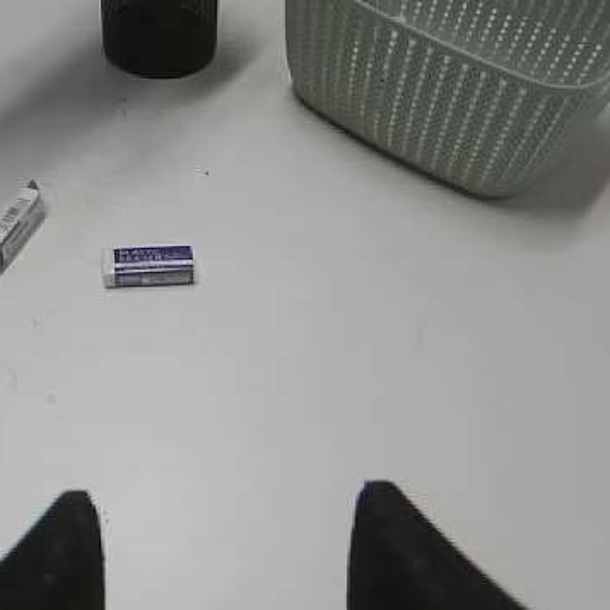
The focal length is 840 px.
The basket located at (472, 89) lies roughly 391 millimeters from the fingertips.
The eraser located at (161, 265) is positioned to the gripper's left.
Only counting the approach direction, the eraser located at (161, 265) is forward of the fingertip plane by 325 millimeters.
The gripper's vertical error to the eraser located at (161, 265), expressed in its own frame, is 54 millimeters down.
